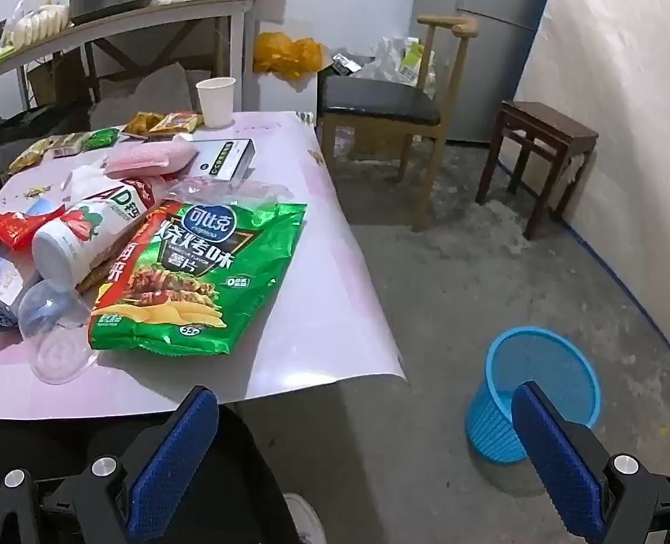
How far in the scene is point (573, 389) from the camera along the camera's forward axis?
591 mm

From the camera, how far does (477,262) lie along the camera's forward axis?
3.621 feet

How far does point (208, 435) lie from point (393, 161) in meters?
1.577

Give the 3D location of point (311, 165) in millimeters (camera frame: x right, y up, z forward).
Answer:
(-36, 153, 510)

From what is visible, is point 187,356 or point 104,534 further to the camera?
point 187,356

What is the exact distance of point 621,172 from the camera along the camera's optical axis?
1.003m

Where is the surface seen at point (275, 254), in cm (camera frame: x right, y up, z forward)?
(-5.5, 1.6, 33.1)

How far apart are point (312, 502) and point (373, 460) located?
14.9 cm

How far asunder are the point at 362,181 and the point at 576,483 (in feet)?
4.658

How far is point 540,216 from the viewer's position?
3.772 ft

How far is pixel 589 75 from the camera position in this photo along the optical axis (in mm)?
1052

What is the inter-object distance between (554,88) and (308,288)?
1597mm

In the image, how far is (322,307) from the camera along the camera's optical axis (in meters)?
0.300

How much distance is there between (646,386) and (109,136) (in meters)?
1.494

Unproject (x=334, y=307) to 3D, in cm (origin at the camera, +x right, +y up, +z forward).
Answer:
(0.0, -2.9, 30.0)

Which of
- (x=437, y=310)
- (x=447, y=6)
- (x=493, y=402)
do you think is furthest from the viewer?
(x=447, y=6)

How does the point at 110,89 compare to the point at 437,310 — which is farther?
the point at 110,89

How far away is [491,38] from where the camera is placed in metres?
1.402

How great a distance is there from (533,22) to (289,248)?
1.885 metres

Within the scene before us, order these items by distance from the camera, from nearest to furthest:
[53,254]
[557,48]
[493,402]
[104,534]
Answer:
[104,534], [53,254], [493,402], [557,48]

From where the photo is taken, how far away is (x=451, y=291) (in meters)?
1.001

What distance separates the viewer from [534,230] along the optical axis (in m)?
1.192

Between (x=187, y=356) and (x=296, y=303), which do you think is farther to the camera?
(x=296, y=303)
